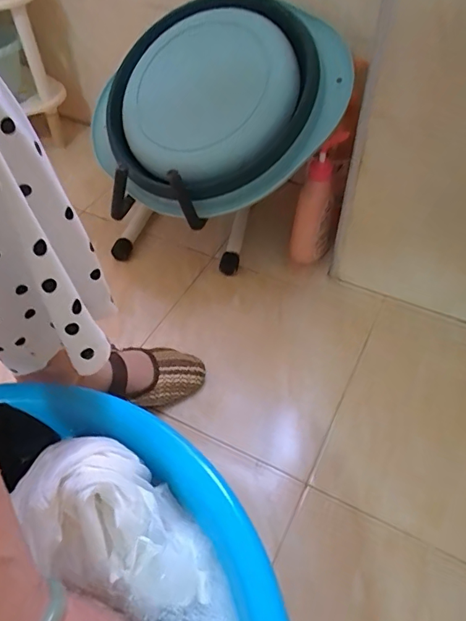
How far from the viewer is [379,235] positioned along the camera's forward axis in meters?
0.852

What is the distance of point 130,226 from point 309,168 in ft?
1.147

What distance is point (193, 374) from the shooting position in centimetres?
63.4

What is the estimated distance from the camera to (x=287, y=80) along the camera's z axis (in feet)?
2.285

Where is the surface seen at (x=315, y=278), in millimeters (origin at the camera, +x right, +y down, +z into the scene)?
(142, -54, 790)

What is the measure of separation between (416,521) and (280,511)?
155 mm

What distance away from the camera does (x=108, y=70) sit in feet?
3.316

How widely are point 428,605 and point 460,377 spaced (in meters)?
0.287

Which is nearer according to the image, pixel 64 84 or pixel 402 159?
pixel 402 159

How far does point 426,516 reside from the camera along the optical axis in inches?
20.87

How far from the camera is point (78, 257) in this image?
41.6cm

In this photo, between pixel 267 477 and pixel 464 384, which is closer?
pixel 267 477

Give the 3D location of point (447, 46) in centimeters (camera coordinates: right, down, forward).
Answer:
(22.4, -27.5, 47.3)

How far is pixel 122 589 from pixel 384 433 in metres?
0.367

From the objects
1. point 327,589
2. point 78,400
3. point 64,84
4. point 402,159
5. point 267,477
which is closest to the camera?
point 78,400

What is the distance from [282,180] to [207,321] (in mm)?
246

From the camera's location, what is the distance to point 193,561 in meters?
0.386

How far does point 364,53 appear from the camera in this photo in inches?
25.09

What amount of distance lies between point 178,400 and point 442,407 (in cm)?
35.3

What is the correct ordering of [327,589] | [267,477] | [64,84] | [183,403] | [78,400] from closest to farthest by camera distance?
[78,400] < [327,589] < [267,477] < [183,403] < [64,84]

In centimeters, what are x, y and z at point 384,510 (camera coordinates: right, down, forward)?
(17.5, 23.1, 53.4)

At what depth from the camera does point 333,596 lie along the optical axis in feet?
1.584

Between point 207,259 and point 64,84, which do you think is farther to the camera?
point 64,84
